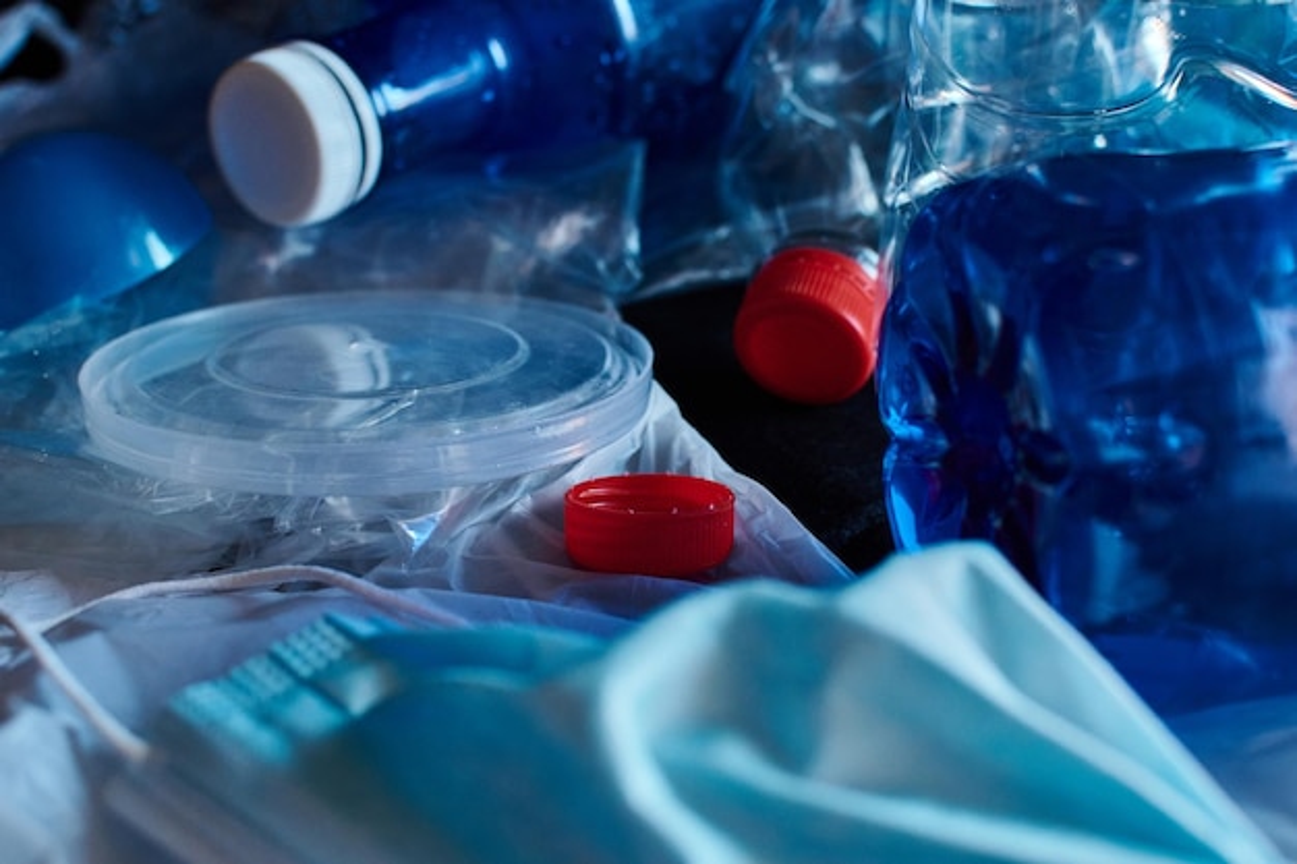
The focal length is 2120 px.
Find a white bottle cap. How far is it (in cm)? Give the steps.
Position in the image: (295, 133)
Edge pixels: (257, 52), (330, 216)
Size in the image = √((330 − 257)² + (216 − 52)²) = 180 px
Actual size ≈ 3.8 cm
Distance from the camera = focal length × actual size ÷ size in the image = 2120 × 3.8 ÷ 180 = 44.8 cm
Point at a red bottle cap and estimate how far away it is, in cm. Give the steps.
Position in the image: (649, 525)
Edge pixels: (564, 525), (732, 525)
Size in the image = 732 − 564 = 168 px
Actual size ≈ 2.9 cm
Distance from the camera = focal length × actual size ÷ size in the image = 2120 × 2.9 ÷ 168 = 36.6 cm
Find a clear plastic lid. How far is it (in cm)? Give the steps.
Position in the image: (365, 392)
Edge pixels: (83, 405), (651, 380)
Size in the image = √((651 − 83)² + (405 − 380)²) = 569 px
Actual size ≈ 10.7 cm
Distance from the camera = focal length × actual size ÷ size in the image = 2120 × 10.7 ÷ 569 = 39.9 cm
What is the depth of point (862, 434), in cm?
43.6
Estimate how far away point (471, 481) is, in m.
0.382
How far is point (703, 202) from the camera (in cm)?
53.4
